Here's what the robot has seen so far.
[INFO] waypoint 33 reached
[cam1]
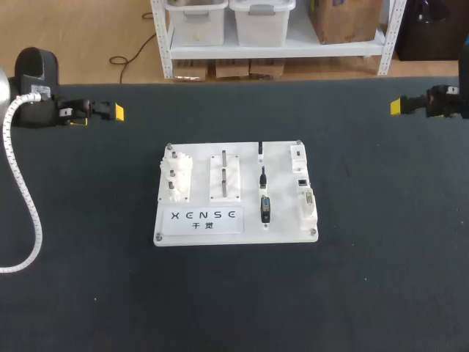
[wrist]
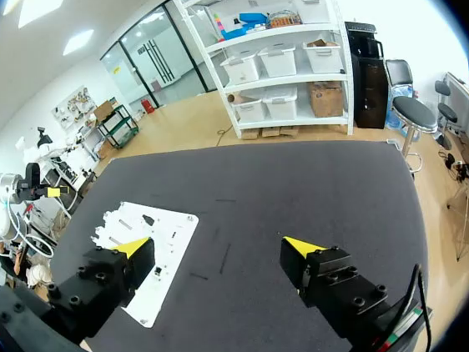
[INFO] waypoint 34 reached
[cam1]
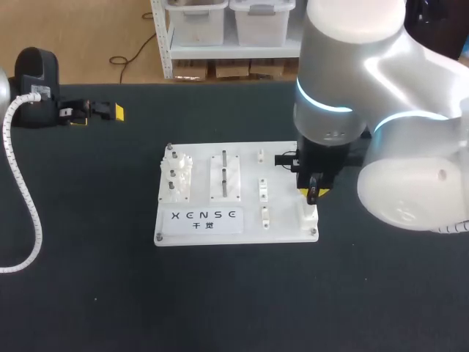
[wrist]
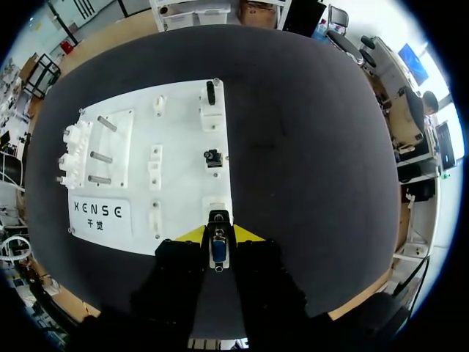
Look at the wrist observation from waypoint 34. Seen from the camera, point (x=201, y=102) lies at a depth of 18.2 cm.
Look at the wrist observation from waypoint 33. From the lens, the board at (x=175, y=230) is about 34.4 cm away.
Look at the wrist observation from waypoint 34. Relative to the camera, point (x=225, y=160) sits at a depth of 19.1 cm.
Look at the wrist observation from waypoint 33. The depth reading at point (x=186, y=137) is 204.8 cm.
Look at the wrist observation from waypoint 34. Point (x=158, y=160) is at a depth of 18.6 cm.
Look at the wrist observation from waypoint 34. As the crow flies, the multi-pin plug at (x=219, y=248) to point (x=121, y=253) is 18.5 cm.
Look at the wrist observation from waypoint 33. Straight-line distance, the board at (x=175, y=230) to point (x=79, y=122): 399.5 cm.
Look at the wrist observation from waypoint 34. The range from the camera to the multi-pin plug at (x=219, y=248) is 9.2 cm.
